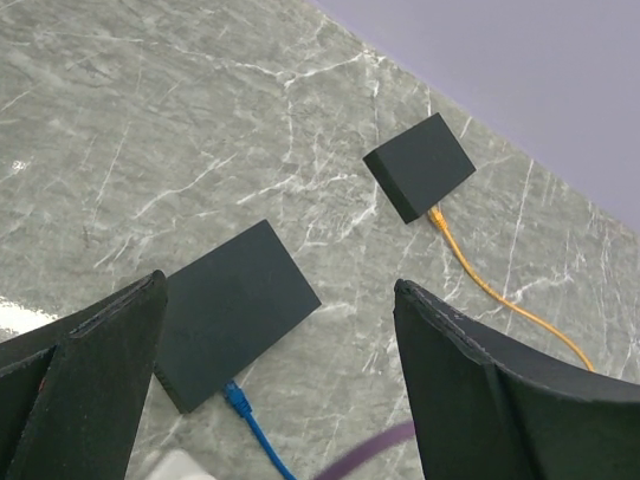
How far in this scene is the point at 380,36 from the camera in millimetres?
656

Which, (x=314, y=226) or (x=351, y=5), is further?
(x=351, y=5)

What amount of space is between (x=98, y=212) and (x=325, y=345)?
24.7cm

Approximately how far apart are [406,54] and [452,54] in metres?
0.065

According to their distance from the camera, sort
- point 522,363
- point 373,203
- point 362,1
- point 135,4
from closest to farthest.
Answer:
point 522,363, point 135,4, point 373,203, point 362,1

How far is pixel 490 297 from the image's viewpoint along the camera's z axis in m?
0.627

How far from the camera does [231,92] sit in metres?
0.503

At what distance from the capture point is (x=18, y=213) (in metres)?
0.351

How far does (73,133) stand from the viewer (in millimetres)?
395

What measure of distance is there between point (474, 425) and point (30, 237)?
14.60 inches

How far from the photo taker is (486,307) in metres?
0.616

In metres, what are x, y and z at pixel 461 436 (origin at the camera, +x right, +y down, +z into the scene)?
(0.027, 0.038, 0.091)

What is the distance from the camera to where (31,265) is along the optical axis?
13.59 inches

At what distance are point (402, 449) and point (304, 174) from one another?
308 millimetres

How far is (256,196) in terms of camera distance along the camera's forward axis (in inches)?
18.79

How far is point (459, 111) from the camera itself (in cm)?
73.4

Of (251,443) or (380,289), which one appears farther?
(380,289)

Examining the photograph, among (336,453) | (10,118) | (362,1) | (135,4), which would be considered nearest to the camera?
(10,118)

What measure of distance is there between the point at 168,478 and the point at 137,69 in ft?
1.278

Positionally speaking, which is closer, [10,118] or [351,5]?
[10,118]

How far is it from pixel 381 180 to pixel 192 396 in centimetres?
34.2

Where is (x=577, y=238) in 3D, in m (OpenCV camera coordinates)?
(0.437, -0.003, 0.802)

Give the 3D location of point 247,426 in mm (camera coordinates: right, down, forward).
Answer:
(-62, 160, 397)
